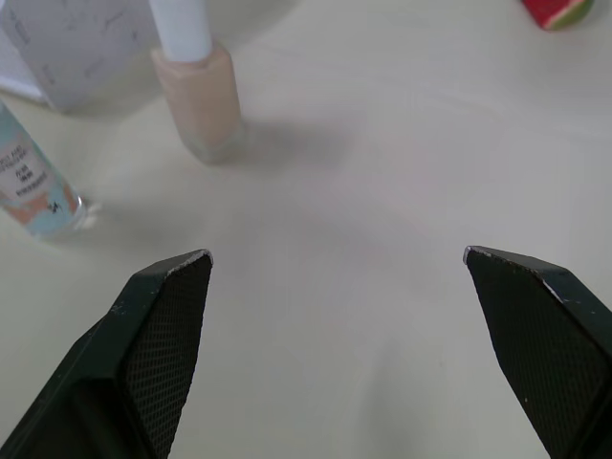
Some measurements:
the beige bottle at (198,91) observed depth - 7.7 inches
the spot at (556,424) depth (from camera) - 2.6 inches
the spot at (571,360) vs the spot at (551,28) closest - the spot at (571,360)
